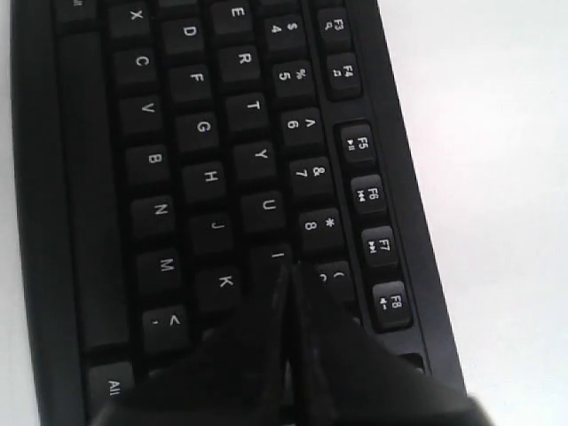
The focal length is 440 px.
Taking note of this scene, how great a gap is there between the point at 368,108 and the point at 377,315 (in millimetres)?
74

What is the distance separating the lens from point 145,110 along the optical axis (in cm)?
15.8

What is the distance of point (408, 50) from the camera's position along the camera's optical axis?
184mm

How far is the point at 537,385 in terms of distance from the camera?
16.6cm

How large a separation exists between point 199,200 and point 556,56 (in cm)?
16.2

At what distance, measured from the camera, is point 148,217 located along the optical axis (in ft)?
0.492

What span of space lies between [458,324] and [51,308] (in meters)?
0.145

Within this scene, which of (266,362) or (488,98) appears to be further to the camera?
(488,98)

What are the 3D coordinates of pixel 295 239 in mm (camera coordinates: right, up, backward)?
(4, -15, -150)

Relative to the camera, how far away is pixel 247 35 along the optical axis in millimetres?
164

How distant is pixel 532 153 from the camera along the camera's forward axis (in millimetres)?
180

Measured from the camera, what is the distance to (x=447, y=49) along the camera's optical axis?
18.5 centimetres

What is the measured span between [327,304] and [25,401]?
12.9 cm

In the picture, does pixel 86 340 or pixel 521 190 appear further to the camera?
pixel 521 190

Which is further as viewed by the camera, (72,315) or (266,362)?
(72,315)

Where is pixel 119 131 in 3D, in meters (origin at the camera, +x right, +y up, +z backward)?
(-0.058, 0.023, -0.157)

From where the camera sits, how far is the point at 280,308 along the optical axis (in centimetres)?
9.0
